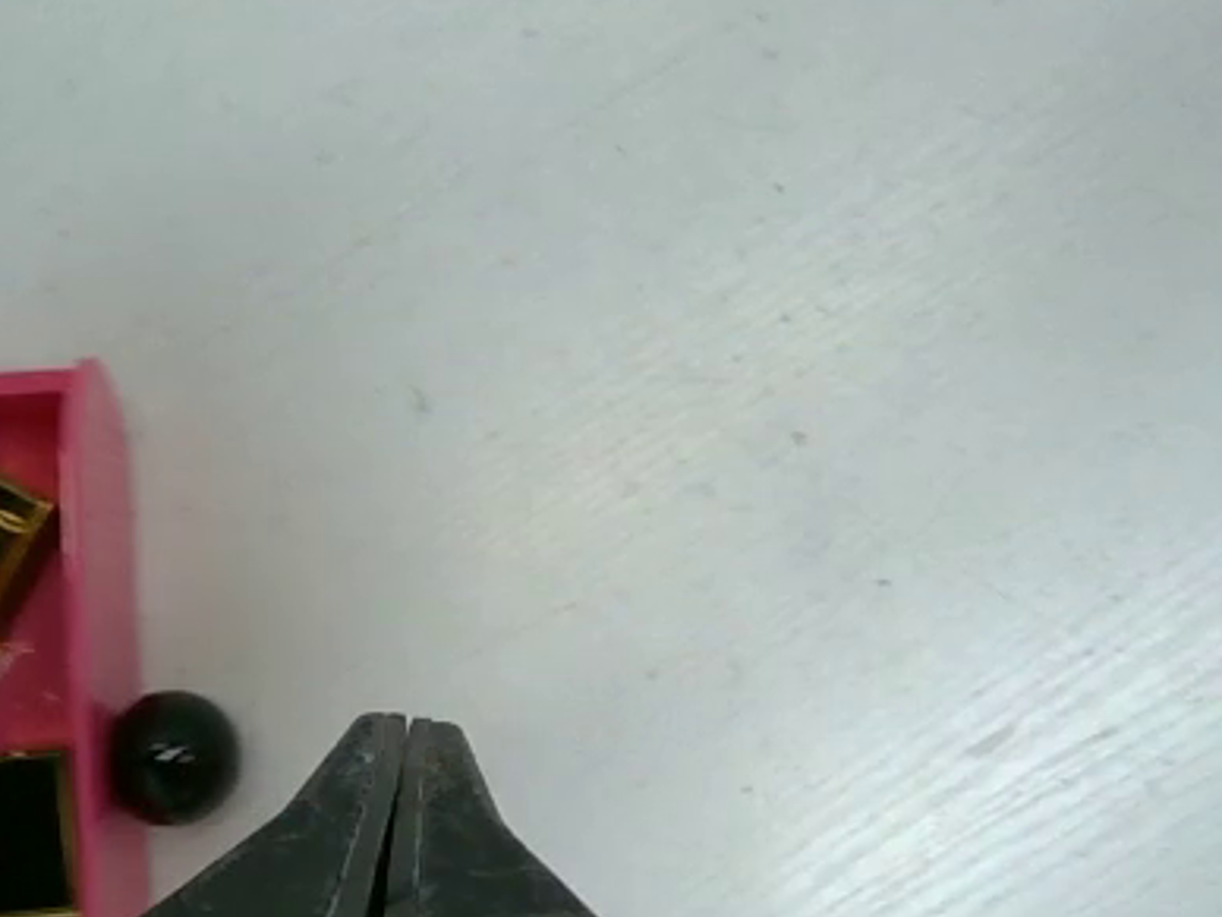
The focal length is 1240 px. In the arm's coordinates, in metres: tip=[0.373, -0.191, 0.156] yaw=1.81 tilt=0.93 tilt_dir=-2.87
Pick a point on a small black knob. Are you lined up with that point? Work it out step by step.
Small black knob: pixel (177, 757)
Going straight down, the gripper lands at: (466, 711)
Error right in the image ≈ -0.060 m
Error up in the image ≈ -0.008 m
Image right, in the arm's axes = (cos(yaw), sin(yaw)) = (cos(1.81), sin(1.81)) = (-0.237, 0.972)
Image up, in the arm's axes = (-sin(yaw), cos(yaw)) = (-0.972, -0.237)
Move = error right * image right + error up * image up = -0.060 * (-0.237, 0.972) + (-0.008) * (-0.972, -0.237) = (0.022, -0.056) m
Goal = tip + move = (0.373, -0.191) + (0.022, -0.056) = (0.395, -0.247) m
Length of the move = sqrt(0.022^2 + (-0.056)^2) = 0.060 m
Lined up (within 0.02 m)? 0.060 >= 0.02, so no
